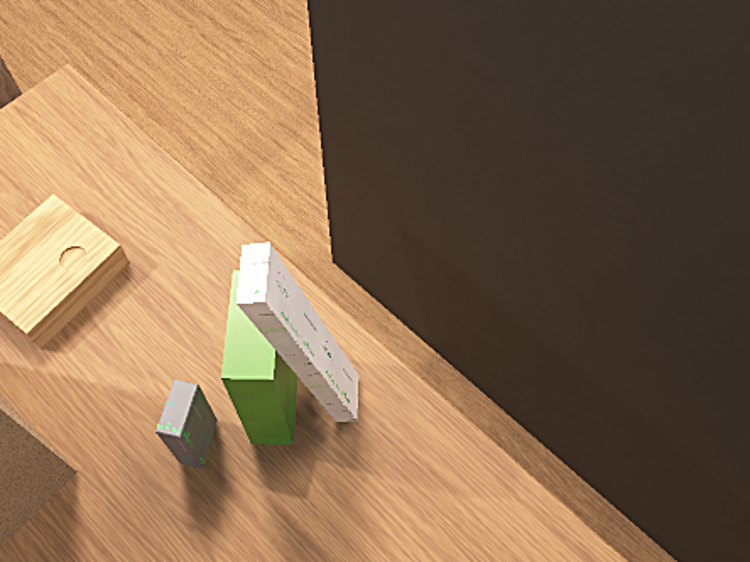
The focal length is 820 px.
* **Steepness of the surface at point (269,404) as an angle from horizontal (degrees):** 90
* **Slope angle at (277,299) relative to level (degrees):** 77
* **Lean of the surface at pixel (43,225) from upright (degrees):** 90
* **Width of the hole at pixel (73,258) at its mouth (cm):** 2.4
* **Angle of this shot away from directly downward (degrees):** 28
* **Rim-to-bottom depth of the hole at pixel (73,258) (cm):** 0.4
